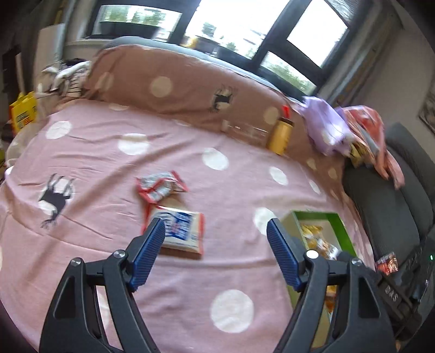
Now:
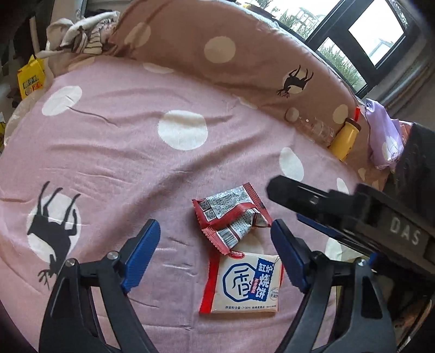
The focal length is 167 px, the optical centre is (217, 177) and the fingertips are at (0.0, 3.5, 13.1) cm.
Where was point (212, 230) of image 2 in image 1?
[146, 193]
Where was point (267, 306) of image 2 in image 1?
[188, 245]
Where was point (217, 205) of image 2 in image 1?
[150, 180]
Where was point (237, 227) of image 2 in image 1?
[160, 190]
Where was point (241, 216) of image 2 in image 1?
[162, 184]
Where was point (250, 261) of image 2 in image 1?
[172, 212]
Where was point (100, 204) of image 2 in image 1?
[85, 182]
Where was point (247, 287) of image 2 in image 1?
[170, 227]
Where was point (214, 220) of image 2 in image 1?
[147, 188]
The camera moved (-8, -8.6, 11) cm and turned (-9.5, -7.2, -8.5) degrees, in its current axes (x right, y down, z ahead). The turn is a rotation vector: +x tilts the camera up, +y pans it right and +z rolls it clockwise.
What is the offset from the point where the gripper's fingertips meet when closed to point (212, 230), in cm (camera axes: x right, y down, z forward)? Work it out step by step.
In image 1: (146, 193)
Lens distortion: small
Without the rotation = (146, 193) rotated by (9.5, 7.2, 8.5) degrees = (170, 156)
Disparity in y = 156 - 230 = -74 px
Pixels from centre = 156 - 177 = -21 px
Depth = (focal length * move down - pixels from centre * move ahead) / disparity = (167 * (-8.6) - (-21) * 11) / (-74) = (-1436.2 - (-231)) / (-74) = -1205.2 / (-74) = 16.3 cm
Right of the camera ≈ -0.6 cm
Down from the camera ≈ 5.4 cm
From the fingertips = (right, down, depth) - fingertips = (-0.6, 5.4, 16.3) - (0.0, 3.5, 13.1) = (-0.6, 1.9, 3.2) cm
Would the fingertips close on that exact spot? no
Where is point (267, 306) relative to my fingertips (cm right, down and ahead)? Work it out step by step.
In image 1: (188, 245)
Lens distortion: too large to triangulate
Estimated depth ≈ 13.6 cm
Right of the camera ≈ 5.4 cm
Down from the camera ≈ 14.1 cm
From the fingertips = (right, down, depth) - fingertips = (5.4, 14.1, 13.6) - (0.0, 3.5, 13.1) = (5.4, 10.6, 0.5) cm
Would the fingertips close on that exact spot? no
